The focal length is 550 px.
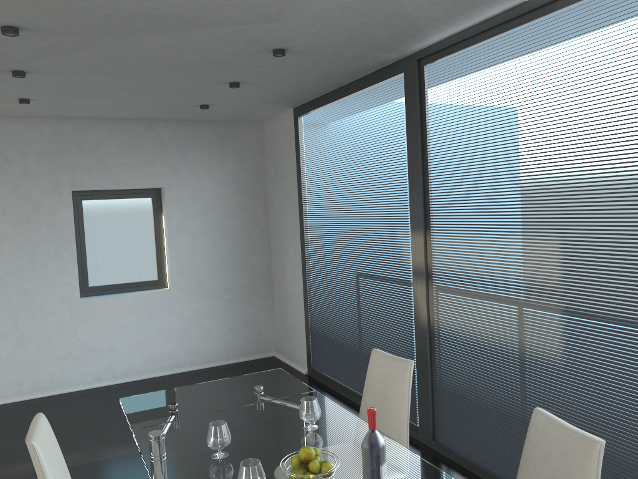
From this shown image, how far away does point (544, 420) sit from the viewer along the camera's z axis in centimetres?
189

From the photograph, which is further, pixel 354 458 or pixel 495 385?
pixel 495 385

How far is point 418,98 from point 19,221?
3.94 meters

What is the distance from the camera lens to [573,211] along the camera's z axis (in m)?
2.65

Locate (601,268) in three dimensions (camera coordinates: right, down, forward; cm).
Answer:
(132, 14, 258)

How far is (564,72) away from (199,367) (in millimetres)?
4757

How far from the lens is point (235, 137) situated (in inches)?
244

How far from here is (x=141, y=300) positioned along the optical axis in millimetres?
5796

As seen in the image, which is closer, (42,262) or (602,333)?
(602,333)

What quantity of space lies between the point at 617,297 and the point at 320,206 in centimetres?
301

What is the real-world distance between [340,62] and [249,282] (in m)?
3.15

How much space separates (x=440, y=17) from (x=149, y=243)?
13.5 ft

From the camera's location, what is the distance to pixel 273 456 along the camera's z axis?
2.18 metres

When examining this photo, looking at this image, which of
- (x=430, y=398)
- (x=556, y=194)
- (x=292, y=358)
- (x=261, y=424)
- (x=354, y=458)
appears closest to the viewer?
(x=354, y=458)

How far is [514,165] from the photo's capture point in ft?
9.87

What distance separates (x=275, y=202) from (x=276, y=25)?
3243 mm

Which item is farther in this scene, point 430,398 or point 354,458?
point 430,398

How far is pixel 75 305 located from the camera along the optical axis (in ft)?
18.1

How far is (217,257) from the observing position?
6.14 m

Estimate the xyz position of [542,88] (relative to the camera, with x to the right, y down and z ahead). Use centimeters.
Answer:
(113, -77, 281)

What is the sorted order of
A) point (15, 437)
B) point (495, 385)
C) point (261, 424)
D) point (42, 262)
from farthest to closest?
point (42, 262), point (15, 437), point (495, 385), point (261, 424)

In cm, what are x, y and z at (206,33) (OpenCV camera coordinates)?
(-62, -114, 307)

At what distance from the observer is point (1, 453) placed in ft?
13.5
